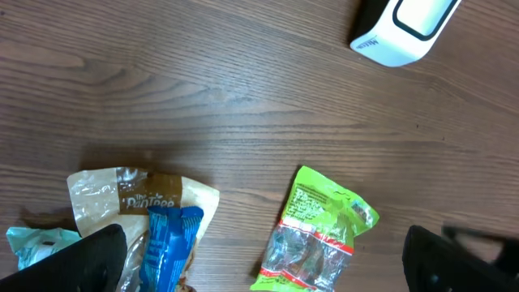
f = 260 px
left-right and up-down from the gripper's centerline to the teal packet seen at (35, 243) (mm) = 223 to the left and 128 down
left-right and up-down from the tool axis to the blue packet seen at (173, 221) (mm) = 89 to the left and 117 down
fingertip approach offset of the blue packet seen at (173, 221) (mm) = 138
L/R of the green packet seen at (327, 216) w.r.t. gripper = right
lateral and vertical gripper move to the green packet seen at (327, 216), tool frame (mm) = 98 to the right and 192 down
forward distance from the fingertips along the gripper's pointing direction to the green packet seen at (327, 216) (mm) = 235
